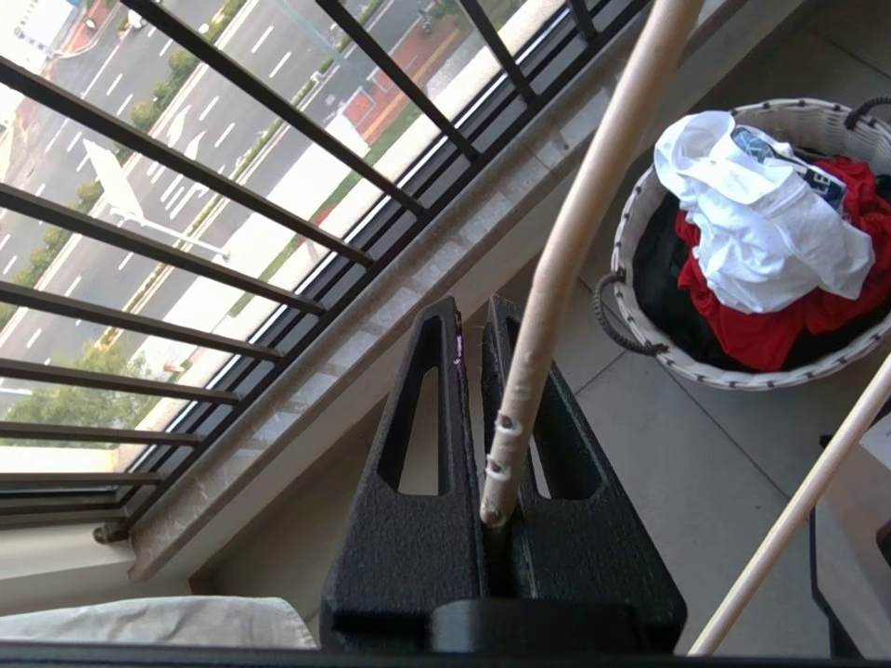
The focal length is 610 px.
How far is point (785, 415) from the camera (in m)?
1.01
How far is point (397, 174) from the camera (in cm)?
101.9
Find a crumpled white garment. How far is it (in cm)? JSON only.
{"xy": [760, 223], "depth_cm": 66.0}
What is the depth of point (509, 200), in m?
1.03
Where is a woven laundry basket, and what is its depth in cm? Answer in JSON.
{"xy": [788, 376], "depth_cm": 75.2}
